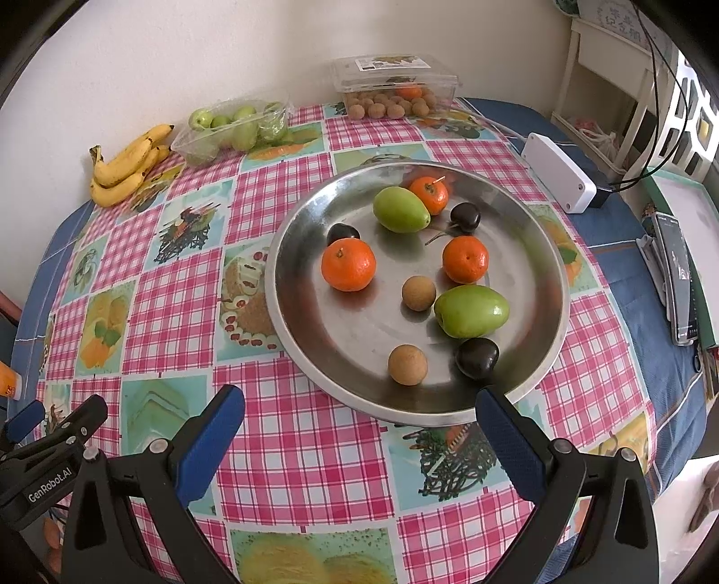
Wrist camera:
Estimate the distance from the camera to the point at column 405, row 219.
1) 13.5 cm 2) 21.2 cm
2

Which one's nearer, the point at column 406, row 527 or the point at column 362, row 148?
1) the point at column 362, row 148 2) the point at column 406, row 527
2

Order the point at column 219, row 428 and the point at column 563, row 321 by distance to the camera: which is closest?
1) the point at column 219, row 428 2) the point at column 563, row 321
1

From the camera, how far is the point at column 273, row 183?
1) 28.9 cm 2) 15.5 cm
1

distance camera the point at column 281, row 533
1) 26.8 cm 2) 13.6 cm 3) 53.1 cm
2

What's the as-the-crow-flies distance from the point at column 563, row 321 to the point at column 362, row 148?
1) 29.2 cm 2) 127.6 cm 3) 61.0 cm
1

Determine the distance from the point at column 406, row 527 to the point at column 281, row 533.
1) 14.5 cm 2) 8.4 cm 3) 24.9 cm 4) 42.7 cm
2

